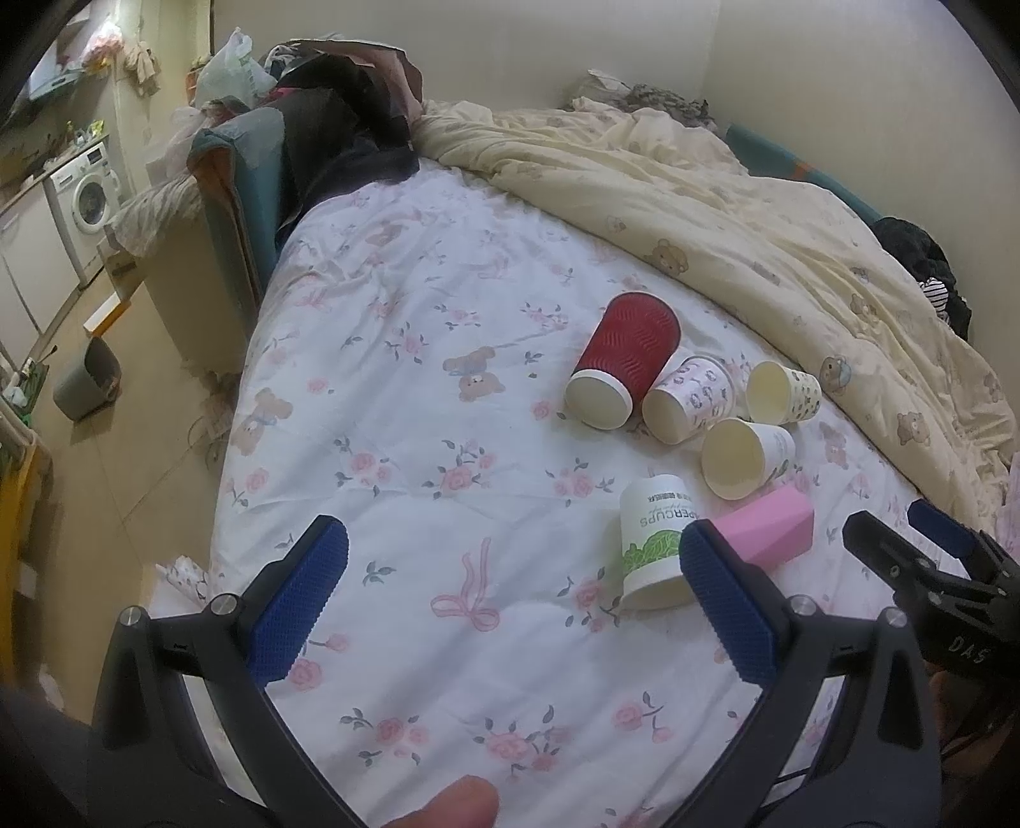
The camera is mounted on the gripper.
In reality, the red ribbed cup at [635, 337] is 67 mm wide.
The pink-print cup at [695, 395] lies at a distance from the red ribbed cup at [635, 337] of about 75 mm.
